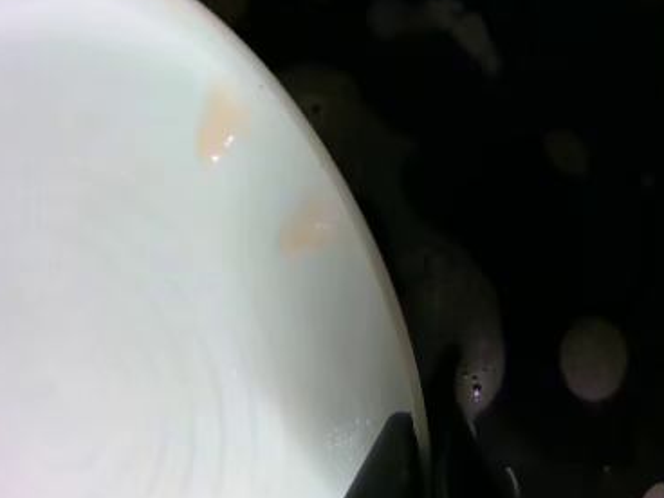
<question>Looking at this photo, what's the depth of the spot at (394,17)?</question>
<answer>11.8 cm</answer>
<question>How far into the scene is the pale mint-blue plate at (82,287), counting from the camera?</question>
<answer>13.5 cm</answer>
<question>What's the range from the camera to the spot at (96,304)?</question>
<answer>13.4 cm</answer>
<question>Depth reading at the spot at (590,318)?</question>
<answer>10.8 cm</answer>
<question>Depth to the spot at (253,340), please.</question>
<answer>12.4 cm</answer>
